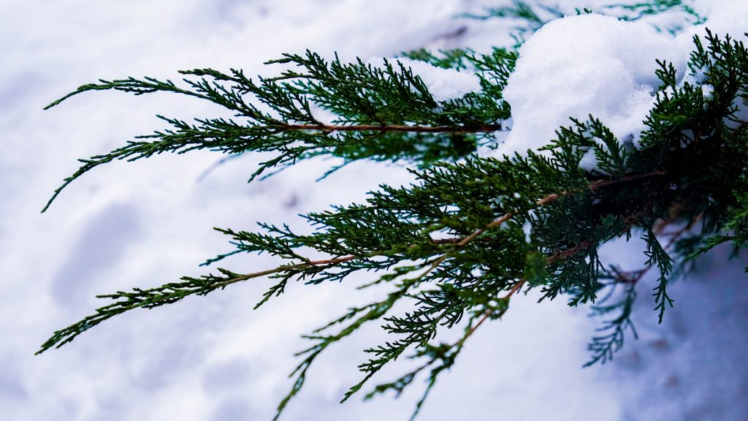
Q: Give me the depth of the brown twig at (394, 127).
A: Approx. 36.3 cm.
Q: Please tell me the depth of the thuja frond at (297, 122) as seen from the camera.
A: Approx. 38.6 cm.
Q: How far away from the viewer does the clump of white snow at (586, 79) sit?
A: Approx. 35.8 cm.
